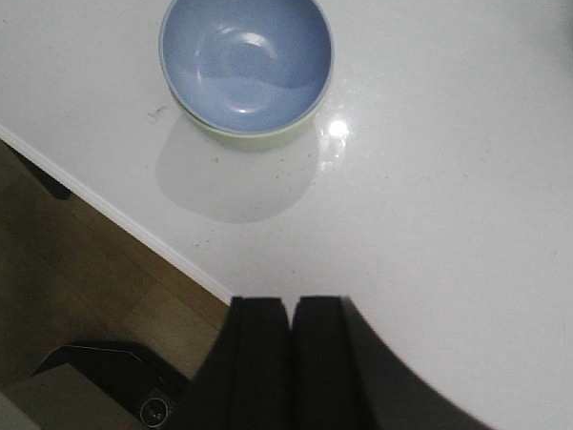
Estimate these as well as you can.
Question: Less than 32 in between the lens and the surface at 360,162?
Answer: yes

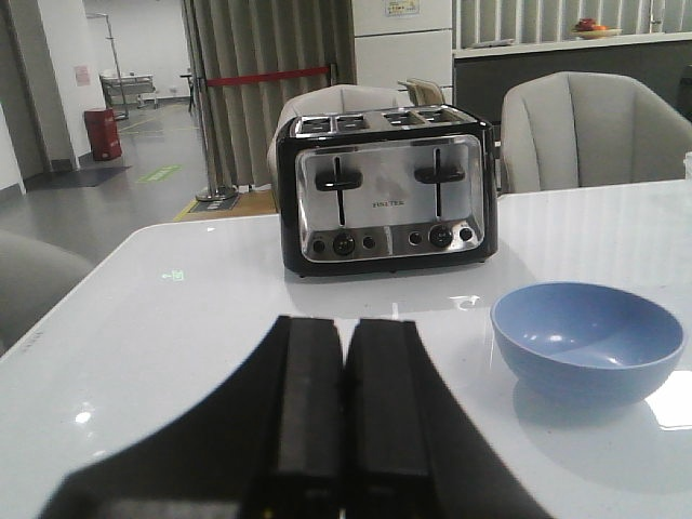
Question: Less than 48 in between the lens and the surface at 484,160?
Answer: yes

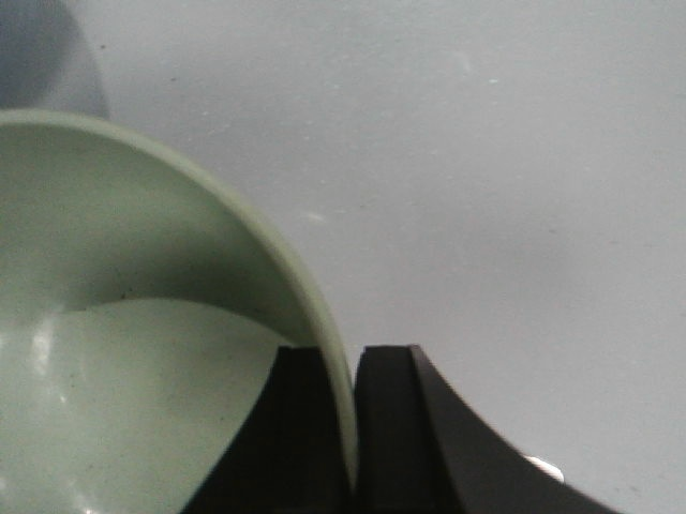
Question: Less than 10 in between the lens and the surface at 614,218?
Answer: yes

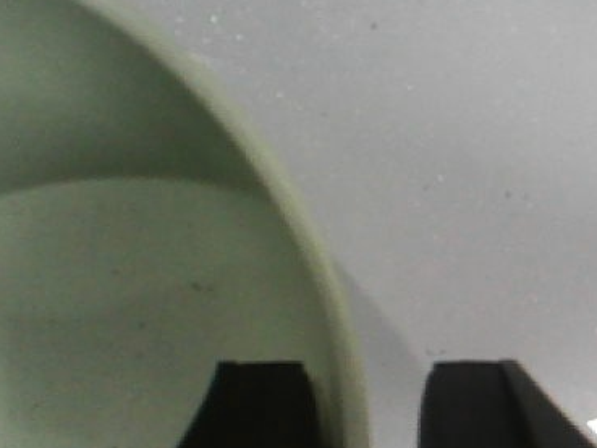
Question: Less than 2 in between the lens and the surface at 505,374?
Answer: no

